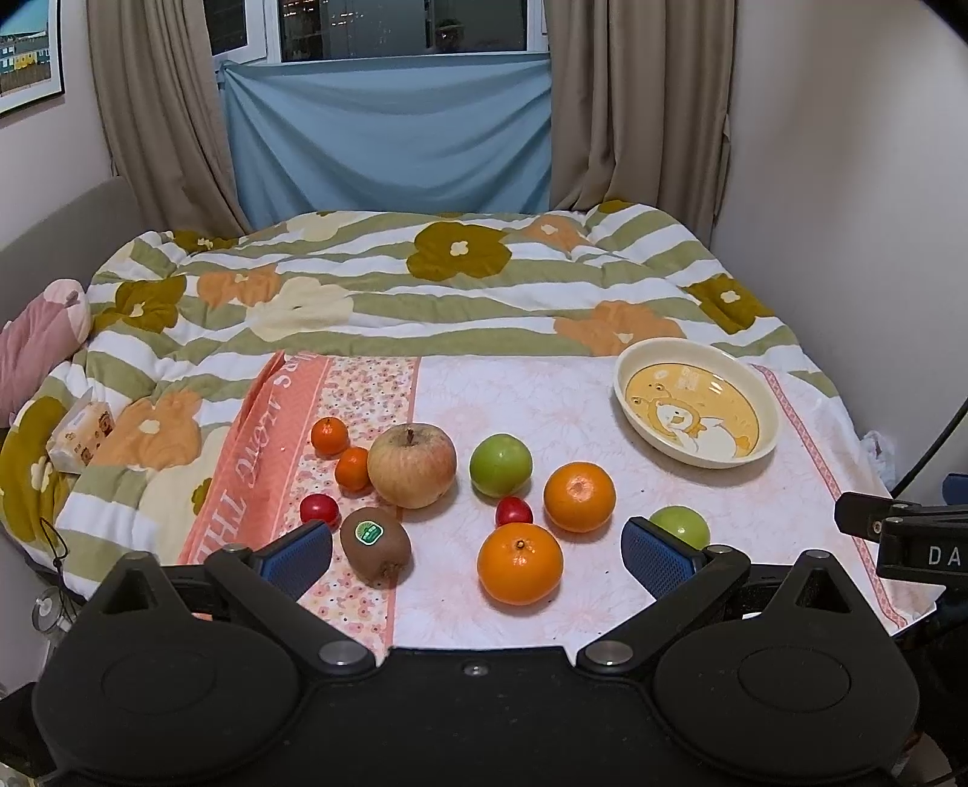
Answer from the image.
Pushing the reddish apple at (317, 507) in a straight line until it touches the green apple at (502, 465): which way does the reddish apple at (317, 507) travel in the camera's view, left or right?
right
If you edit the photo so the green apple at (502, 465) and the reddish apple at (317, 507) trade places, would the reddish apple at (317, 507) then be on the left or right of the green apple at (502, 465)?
right
